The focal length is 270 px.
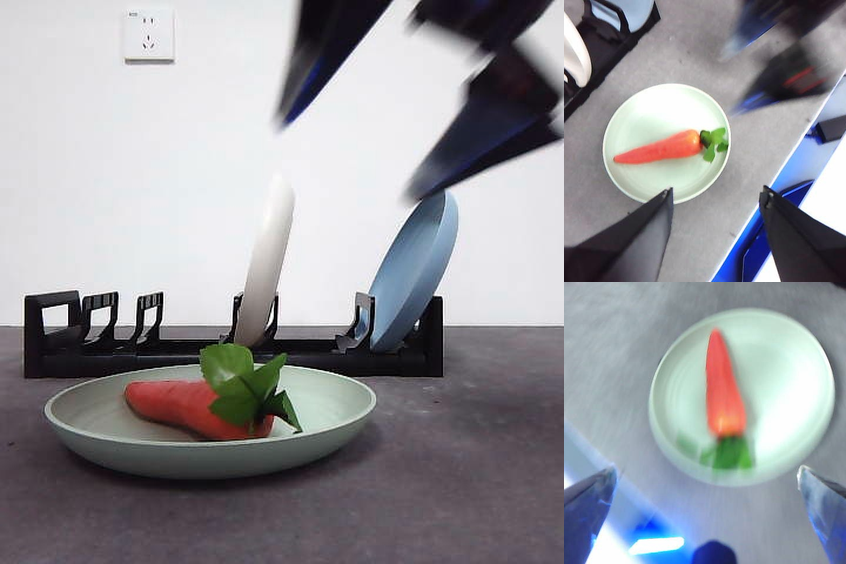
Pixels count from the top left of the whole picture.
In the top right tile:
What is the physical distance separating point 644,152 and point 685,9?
309mm

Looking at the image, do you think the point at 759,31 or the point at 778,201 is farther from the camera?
the point at 759,31

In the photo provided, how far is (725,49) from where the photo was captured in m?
0.493

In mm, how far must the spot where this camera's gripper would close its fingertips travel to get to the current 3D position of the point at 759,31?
185

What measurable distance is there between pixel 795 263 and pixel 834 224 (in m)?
0.331

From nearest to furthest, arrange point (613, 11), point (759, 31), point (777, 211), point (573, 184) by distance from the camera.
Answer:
point (777, 211), point (759, 31), point (573, 184), point (613, 11)

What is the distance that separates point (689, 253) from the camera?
38.4cm

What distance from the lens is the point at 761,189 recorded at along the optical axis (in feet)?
1.321

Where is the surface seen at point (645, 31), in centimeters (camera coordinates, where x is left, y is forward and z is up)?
(11.3, 51.5, 20.8)

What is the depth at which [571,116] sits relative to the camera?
478 millimetres

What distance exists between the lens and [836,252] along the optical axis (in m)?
0.064

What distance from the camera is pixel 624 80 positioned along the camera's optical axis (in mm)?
491

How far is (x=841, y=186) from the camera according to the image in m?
0.387

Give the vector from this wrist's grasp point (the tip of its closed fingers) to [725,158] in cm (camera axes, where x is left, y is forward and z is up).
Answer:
(-2.5, 27.1, 0.1)

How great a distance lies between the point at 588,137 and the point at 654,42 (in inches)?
8.43

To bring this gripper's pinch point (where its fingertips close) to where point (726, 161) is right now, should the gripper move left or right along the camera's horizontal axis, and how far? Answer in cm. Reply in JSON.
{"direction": "right", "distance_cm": 2.6}

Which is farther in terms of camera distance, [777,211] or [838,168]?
[838,168]

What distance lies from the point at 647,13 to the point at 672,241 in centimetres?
37.2

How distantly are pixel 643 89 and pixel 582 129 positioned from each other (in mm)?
123

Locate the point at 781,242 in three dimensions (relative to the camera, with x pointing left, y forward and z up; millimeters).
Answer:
(-29, 99, -38)

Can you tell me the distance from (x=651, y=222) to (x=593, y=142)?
398mm

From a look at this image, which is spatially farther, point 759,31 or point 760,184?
point 760,184

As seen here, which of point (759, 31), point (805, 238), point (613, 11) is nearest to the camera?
point (805, 238)

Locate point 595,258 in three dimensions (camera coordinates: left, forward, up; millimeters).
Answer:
(25, 64, -27)

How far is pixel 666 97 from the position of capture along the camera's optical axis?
466mm

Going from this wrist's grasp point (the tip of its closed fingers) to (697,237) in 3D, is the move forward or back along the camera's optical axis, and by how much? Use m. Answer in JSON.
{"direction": "forward", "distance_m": 0.258}

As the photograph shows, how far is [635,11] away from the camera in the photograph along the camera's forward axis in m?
0.473
